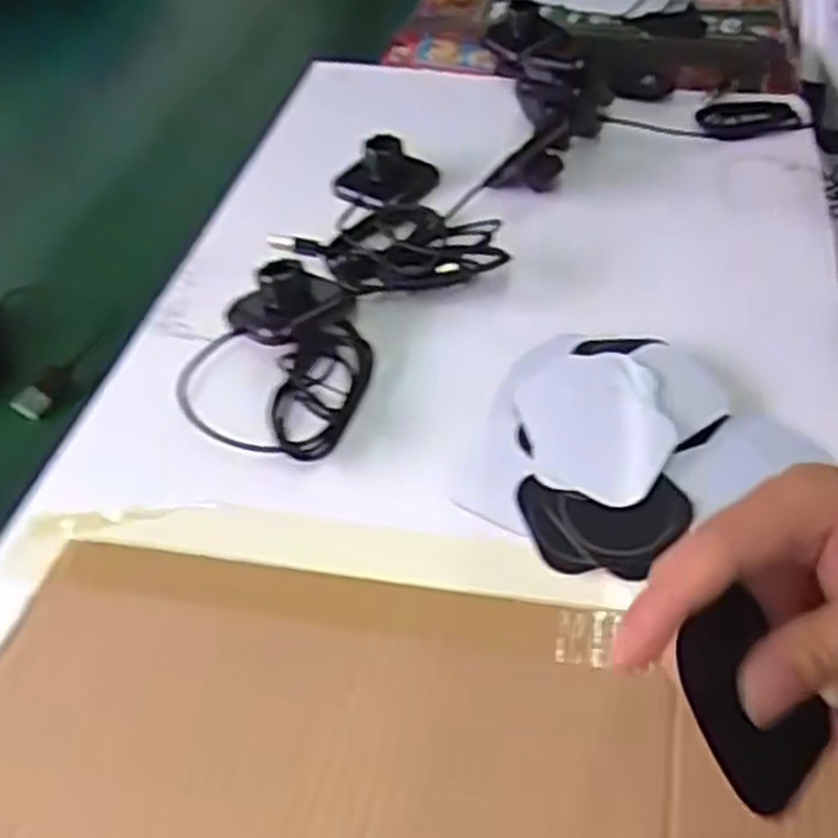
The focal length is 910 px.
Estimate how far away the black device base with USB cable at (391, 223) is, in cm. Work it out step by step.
Edges: (365, 143), (509, 261)
Real span ≈ 11.3 cm
Span in pixels = sqrt((509 - 365)^2 + (261 - 143)^2) = 186 px
Distance = focal length * real span / span in pixels = 910 * 11.3 / 186 = 55.3 cm
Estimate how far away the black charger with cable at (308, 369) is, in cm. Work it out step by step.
Edges: (329, 279), (235, 448)
Real span ≈ 9.8 cm
Span in pixels = sqrt((329 - 235)^2 + (448 - 279)^2) = 193 px
Distance = focal length * real span / span in pixels = 910 * 9.8 / 193 = 46.2 cm
